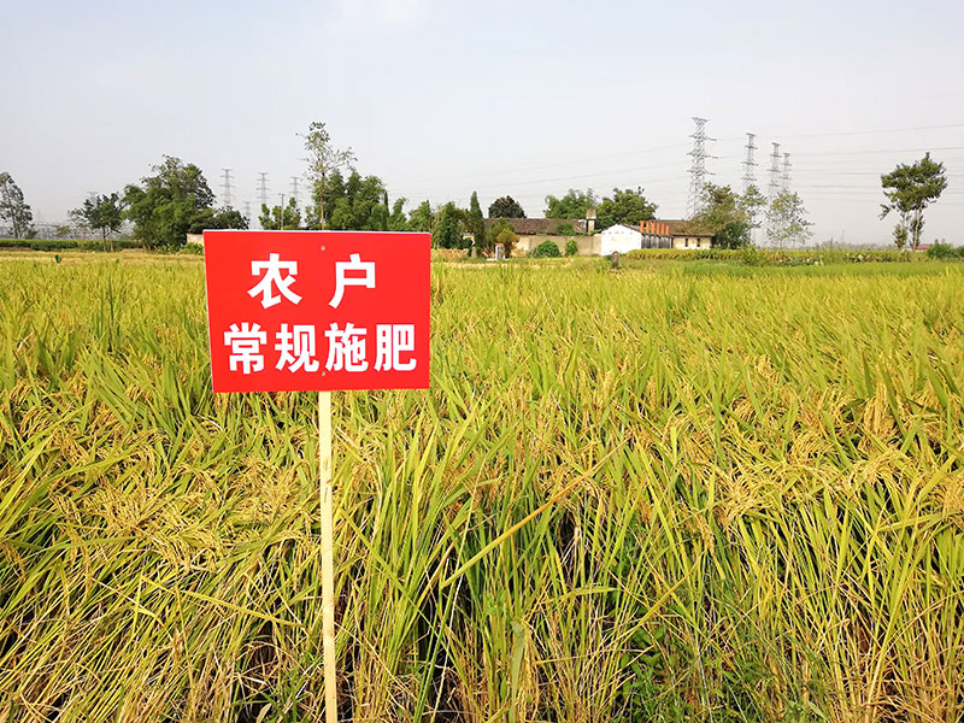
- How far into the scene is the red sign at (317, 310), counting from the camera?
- 1.94 m
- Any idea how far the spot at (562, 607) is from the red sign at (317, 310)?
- 1.04 m
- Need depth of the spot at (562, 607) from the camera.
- 1.94 m
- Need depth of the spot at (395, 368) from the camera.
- 1.95 m
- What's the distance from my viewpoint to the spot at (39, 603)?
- 1.95 m
